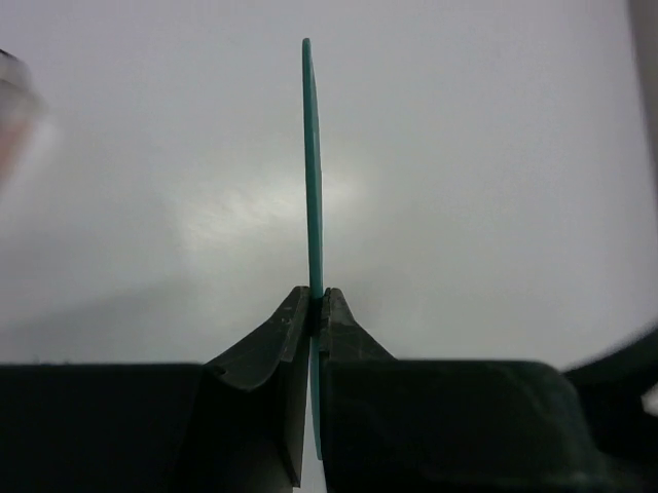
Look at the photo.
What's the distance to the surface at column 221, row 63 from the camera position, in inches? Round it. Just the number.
12
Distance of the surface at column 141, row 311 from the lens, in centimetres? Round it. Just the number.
29
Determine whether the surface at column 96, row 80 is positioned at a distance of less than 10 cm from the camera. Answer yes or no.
No.
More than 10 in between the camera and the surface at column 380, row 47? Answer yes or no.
Yes.
